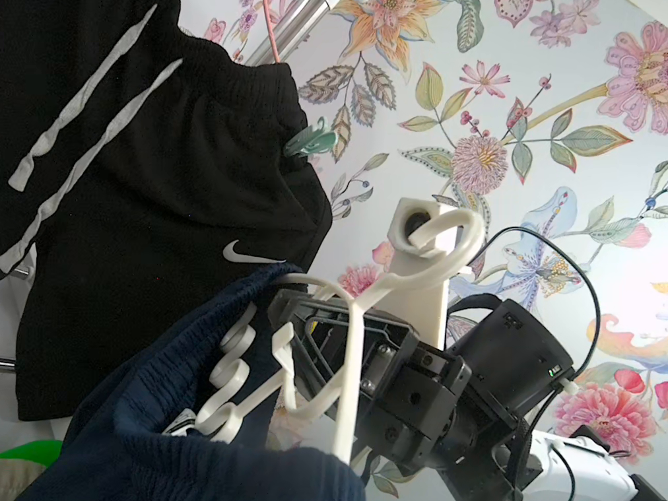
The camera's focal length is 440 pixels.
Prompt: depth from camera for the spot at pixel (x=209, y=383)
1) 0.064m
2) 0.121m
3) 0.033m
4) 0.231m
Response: 4) 0.231m

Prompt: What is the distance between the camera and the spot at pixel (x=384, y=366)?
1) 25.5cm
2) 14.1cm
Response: 1) 25.5cm

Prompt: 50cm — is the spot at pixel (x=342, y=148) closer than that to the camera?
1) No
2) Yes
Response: 1) No

